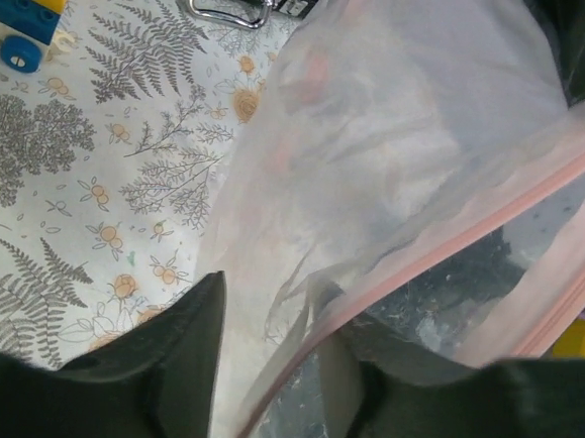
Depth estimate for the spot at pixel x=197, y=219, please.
Approximately 39.8cm.

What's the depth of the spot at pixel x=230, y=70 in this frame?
Its depth is about 47.4cm.

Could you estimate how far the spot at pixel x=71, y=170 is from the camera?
Roughly 33.8cm from the viewpoint.

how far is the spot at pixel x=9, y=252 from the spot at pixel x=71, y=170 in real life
Approximately 8.0cm.

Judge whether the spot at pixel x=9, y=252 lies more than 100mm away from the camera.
Yes

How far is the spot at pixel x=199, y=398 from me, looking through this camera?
Somewhere near 10.1cm.

